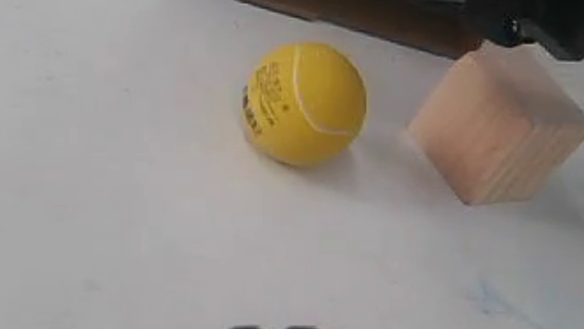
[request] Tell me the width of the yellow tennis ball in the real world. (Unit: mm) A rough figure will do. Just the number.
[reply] 58
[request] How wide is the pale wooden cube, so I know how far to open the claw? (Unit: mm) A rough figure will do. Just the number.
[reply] 80
